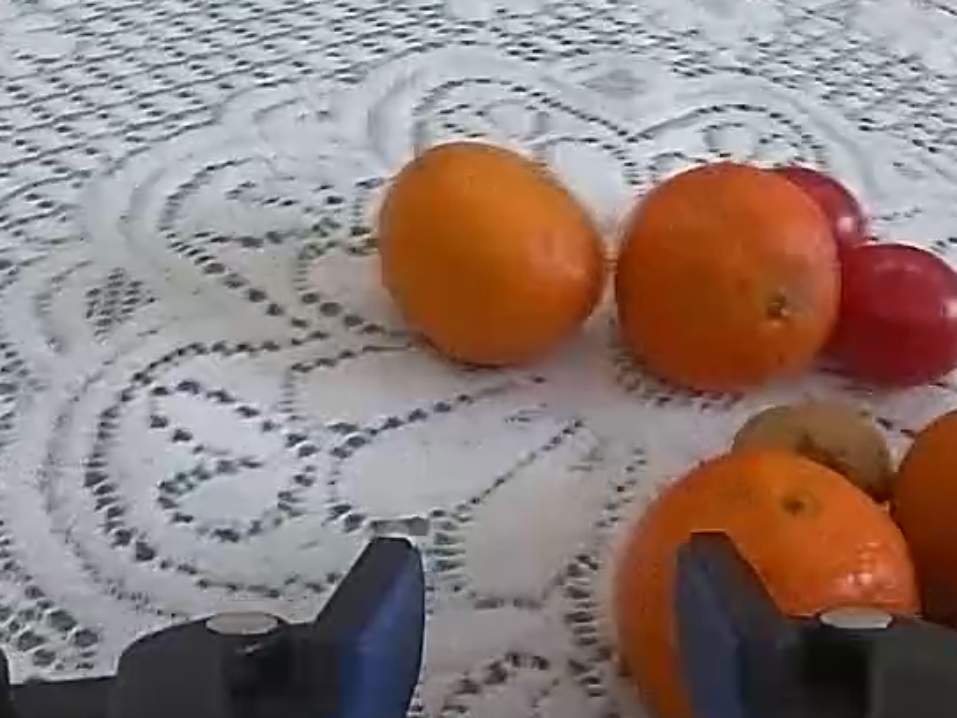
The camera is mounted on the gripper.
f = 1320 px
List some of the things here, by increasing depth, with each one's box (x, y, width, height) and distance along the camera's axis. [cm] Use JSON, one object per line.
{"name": "orange fruit", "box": [379, 143, 228, 223], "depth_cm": 23.6}
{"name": "orange fruit", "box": [616, 164, 224, 230], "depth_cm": 24.1}

